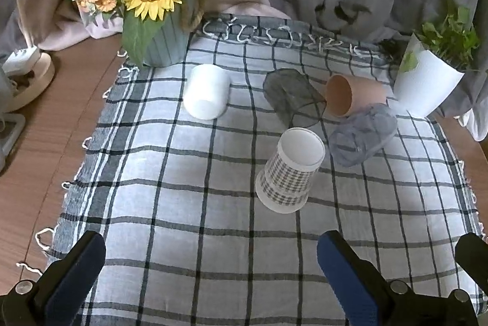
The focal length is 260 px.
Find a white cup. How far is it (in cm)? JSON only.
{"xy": [208, 90], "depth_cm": 35.6}
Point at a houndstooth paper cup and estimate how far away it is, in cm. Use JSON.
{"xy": [290, 175], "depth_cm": 26.1}
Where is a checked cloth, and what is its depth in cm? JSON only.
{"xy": [197, 253], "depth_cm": 28.4}
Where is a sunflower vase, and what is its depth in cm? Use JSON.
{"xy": [164, 42], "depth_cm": 42.2}
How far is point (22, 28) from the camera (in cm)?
44.8
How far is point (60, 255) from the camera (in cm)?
27.2
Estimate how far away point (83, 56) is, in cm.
51.8
